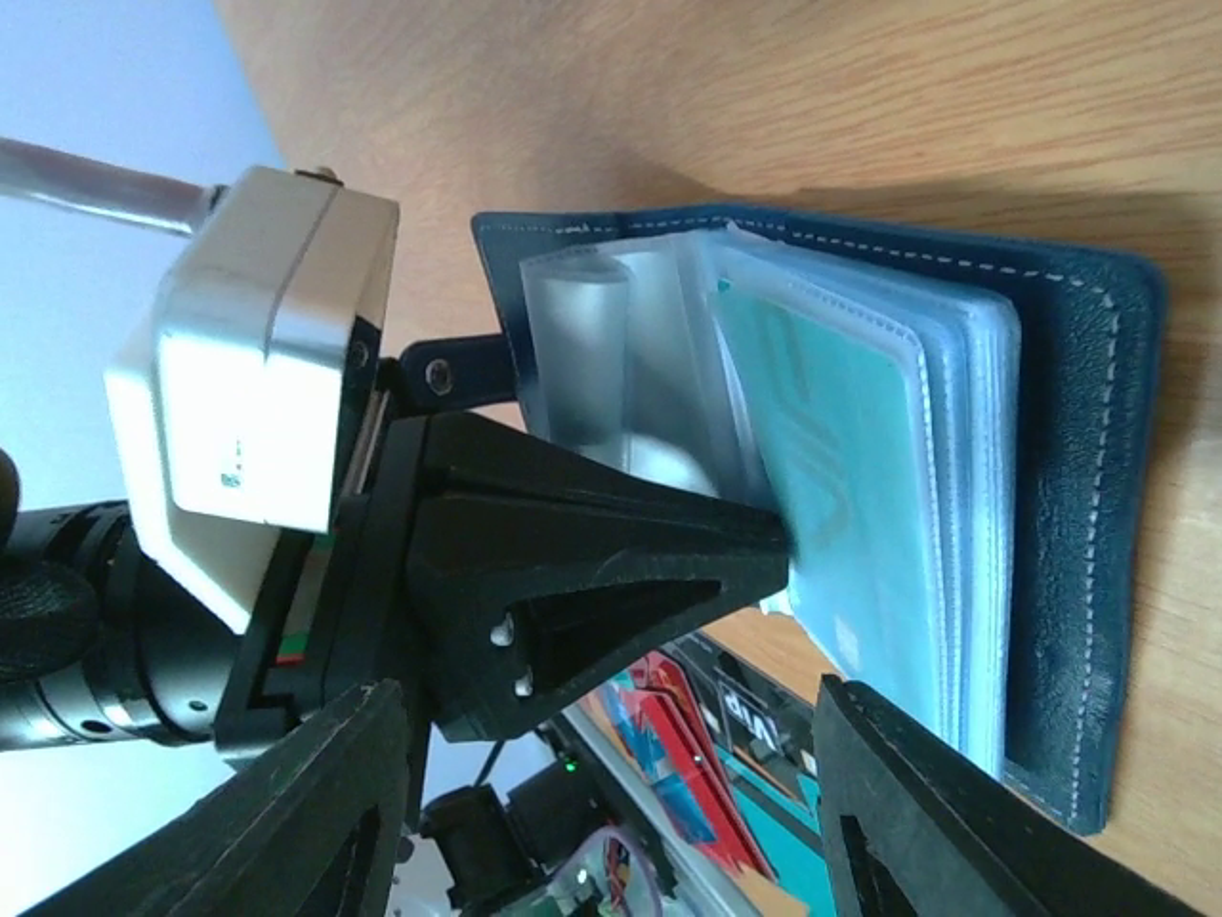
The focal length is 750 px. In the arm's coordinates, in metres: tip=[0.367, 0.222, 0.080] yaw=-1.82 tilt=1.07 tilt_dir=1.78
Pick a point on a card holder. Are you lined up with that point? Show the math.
Card holder: pixel (1089, 304)
Spot straight below the gripper: (908, 542)
Error right in the image ≈ 0.001 m
Error up in the image ≈ 0.041 m
Image right, in the arm's axes = (cos(yaw), sin(yaw)) = (cos(-1.82), sin(-1.82)) = (-0.247, -0.969)
Image up, in the arm's axes = (-sin(yaw), cos(yaw)) = (0.969, -0.247)
Move = error right × image right + error up × image up = 0.001 × (-0.247, -0.969) + 0.041 × (0.969, -0.247) = (0.039, -0.011) m
Goal = tip + move = (0.367, 0.222) + (0.039, -0.011) = (0.406, 0.211) m
Length of the move = √(0.039² + (-0.011)²) = 0.041 m
Lined up (within 0.02 m)? 0.041 ≥ 0.02, so no
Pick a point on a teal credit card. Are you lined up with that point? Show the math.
Teal credit card: pixel (829, 373)
Spot straight below the gripper: (908, 542)
Error right in the image ≈ -0.024 m
Error up in the image ≈ 0.013 m
Image right, in the arm's axes = (cos(yaw), sin(yaw)) = (cos(-1.82), sin(-1.82)) = (-0.247, -0.969)
Image up, in the arm's axes = (-sin(yaw), cos(yaw)) = (0.969, -0.247)
Move = error right × image right + error up × image up = -0.024 × (-0.247, -0.969) + 0.013 × (0.969, -0.247) = (0.019, 0.020) m
Goal = tip + move = (0.367, 0.222) + (0.019, 0.020) = (0.386, 0.242) m
Length of the move = √(0.019² + 0.020²) = 0.028 m
Lined up (within 0.02 m)? 0.028 ≥ 0.02, so no
